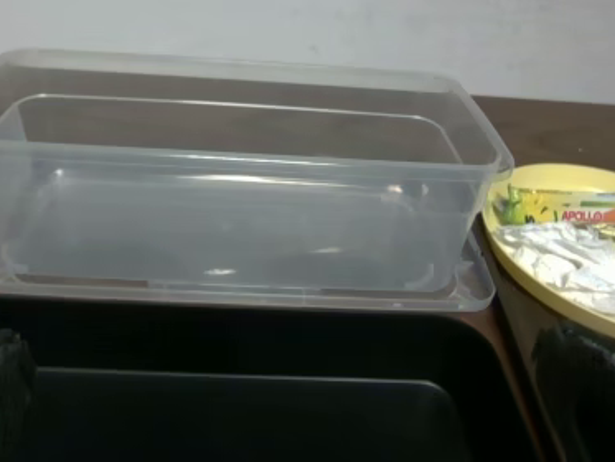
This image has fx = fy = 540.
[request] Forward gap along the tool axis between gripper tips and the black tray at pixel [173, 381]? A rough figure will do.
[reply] 12 cm
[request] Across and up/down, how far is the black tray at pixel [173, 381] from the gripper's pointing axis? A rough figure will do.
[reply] 5 cm to the left, 15 cm down
